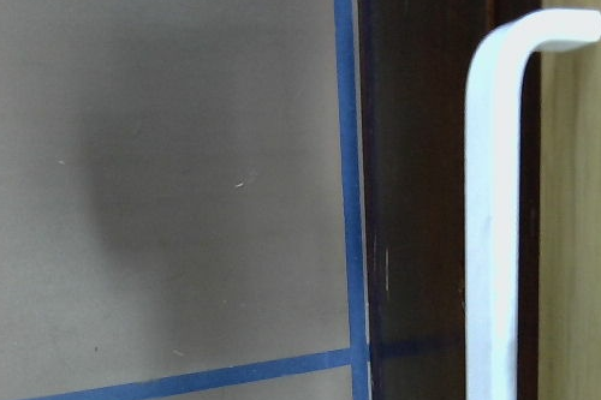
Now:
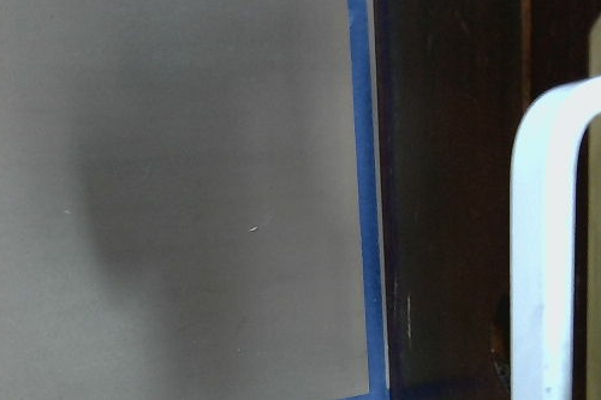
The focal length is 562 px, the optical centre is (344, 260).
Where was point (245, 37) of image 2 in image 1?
[234, 0]
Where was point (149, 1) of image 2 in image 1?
out of view
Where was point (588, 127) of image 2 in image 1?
[537, 61]
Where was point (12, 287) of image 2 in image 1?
[8, 233]
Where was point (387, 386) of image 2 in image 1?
[367, 341]
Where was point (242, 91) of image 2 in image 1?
[230, 52]
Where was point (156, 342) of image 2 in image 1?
[146, 291]
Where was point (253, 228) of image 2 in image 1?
[239, 184]
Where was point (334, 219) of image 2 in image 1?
[318, 178]
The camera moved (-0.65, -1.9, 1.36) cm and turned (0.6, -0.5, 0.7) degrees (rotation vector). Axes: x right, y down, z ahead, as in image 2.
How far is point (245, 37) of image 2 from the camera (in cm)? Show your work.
Same point in image 1: (234, 0)
Lens distortion: small
Corrected for the turn = (234, 0) rotated by (-0.6, 0.5, -0.7) degrees = (236, 9)
Disparity in y = 9 - 37 = -28 px
Pixels from centre = 9 - 260 = -251 px
Depth = (focal length · move down - pixels from centre · move ahead) / disparity = (562 · (-1.9) - (-251) · 1.36) / (-28) = (-1067.8 - (-341.36)) / (-28) = -726.44 / (-28) = 25.9 cm
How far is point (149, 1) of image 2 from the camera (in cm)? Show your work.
Same point in image 1: out of view, so can't triangulate
Depth ≈ 24.1 cm
